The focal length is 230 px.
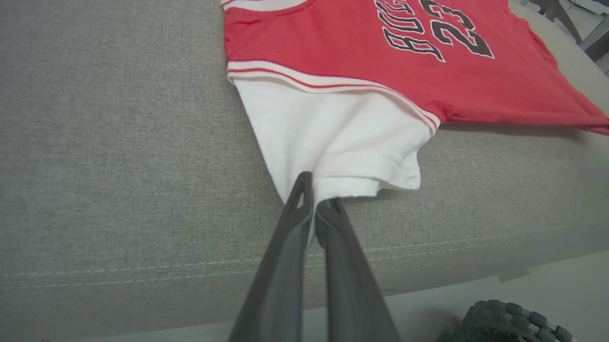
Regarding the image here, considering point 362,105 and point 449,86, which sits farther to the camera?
point 449,86

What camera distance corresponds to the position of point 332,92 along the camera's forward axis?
17.3 cm

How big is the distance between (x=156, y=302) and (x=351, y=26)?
26.2 centimetres

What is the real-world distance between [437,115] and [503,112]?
8.5 cm

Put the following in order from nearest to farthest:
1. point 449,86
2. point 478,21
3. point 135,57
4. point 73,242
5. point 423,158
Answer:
point 73,242 < point 135,57 < point 423,158 < point 449,86 < point 478,21

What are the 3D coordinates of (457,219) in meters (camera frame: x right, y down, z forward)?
(0.123, 0.046, 0.183)

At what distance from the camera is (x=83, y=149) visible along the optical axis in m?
0.131

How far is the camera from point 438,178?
186 mm

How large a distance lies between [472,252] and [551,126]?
19.2 centimetres

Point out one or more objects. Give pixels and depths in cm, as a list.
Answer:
- white sleeve (333,128): 15.4 cm

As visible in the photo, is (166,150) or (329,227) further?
(166,150)

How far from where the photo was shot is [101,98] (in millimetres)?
143

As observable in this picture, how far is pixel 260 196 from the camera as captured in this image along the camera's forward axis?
0.487 ft

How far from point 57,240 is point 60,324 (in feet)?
0.158

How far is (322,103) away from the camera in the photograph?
0.165 metres

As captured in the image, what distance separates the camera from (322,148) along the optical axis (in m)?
0.145

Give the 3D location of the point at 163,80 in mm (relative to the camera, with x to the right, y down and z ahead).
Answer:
(-96, -57, 157)

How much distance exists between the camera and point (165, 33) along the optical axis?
17.0 centimetres
